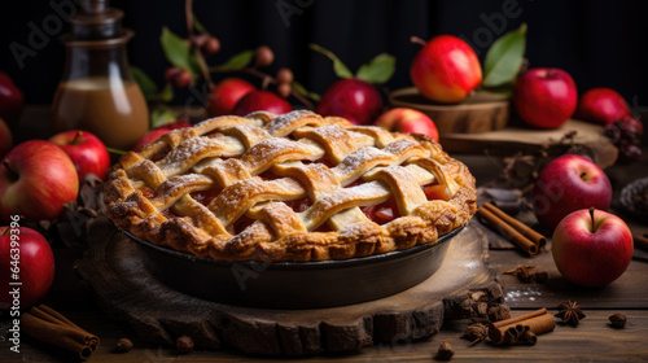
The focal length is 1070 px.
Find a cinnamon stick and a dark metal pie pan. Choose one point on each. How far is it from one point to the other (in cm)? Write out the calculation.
Cinnamon stick: at (58, 331), depth ≈ 75.7 cm
Dark metal pie pan: at (296, 275), depth ≈ 75.1 cm
Gap in the image plane ≈ 17.2 cm
Depth gap = 75.7 - 75.1 = 0.6 cm
Distance = √(gap in the image plane² + depth gap²) = √(17.2² + 0.6²) = 17.2 cm
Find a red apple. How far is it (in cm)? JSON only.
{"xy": [591, 246], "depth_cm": 84.1}
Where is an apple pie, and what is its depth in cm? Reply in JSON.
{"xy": [289, 188], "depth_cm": 79.5}
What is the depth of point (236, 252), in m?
0.740
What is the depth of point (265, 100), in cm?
111.6
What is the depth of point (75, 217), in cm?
93.3
